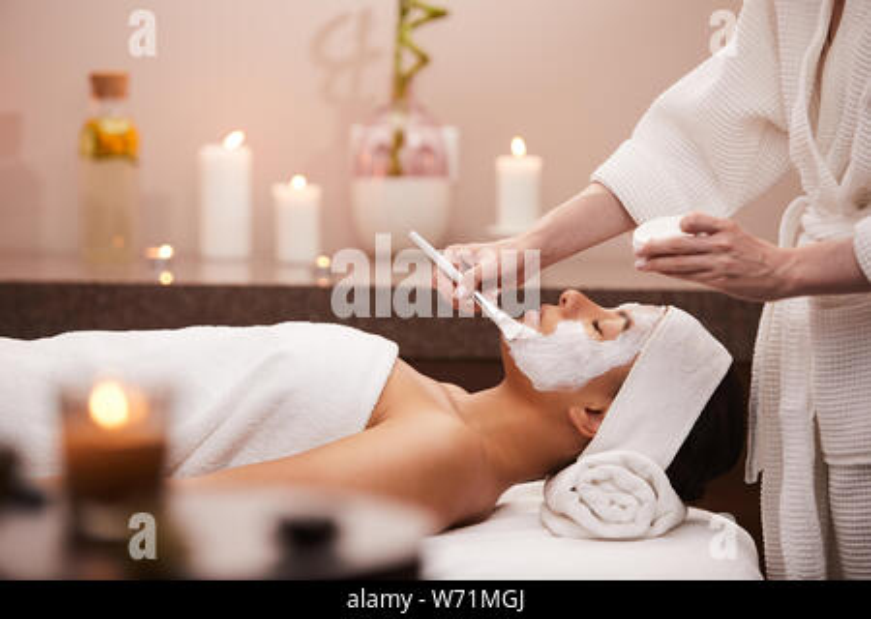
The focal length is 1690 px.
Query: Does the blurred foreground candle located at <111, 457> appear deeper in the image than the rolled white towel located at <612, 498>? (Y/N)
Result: N
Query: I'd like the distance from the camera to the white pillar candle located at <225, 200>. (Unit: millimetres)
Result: 2683 millimetres
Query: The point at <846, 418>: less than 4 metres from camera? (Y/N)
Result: Y
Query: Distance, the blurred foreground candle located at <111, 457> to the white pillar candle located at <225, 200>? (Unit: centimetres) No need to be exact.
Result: 169 centimetres
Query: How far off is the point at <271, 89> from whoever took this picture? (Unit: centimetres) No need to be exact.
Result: 283 centimetres
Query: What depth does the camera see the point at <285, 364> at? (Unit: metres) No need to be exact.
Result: 1.77 metres
